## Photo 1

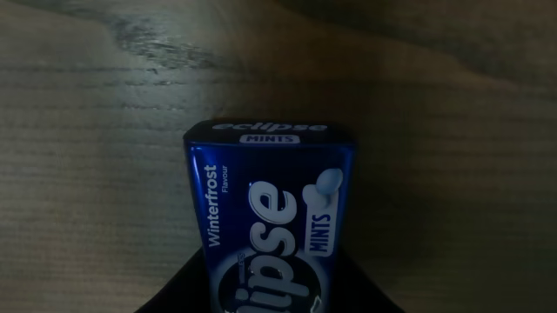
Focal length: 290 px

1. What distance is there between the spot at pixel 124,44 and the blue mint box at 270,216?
2.3 inches
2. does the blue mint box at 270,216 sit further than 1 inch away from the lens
yes
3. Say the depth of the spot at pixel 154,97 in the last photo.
3.1 inches
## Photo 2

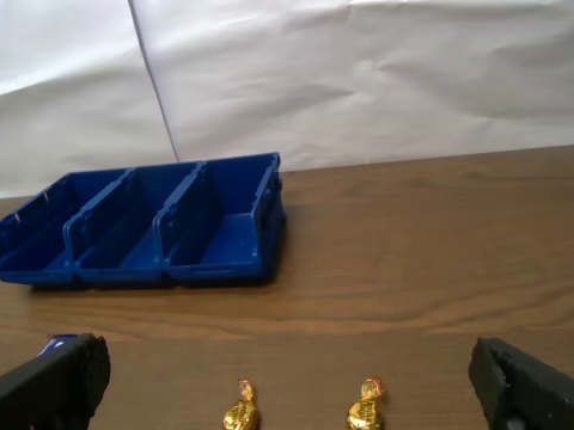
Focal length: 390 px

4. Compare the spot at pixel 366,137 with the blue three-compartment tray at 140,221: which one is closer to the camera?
the blue three-compartment tray at 140,221
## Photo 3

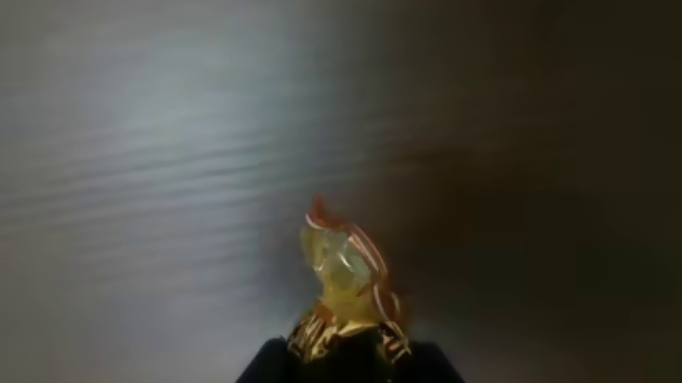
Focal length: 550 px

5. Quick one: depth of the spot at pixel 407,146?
5.6 inches
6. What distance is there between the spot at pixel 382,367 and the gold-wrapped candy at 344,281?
0.6 inches
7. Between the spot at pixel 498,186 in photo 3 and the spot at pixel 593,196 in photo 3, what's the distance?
1.0 inches
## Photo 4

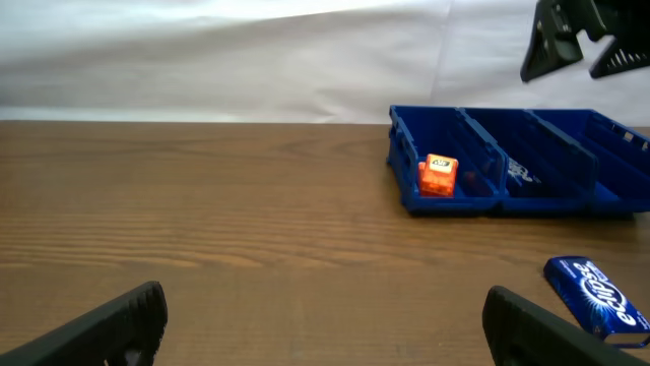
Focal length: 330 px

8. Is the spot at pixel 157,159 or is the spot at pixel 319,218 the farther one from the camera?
the spot at pixel 157,159
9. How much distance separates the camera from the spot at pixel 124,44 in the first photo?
2.9 inches
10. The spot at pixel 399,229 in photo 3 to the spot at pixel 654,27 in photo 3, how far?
3.3 inches
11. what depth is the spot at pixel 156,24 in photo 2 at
20.9 inches
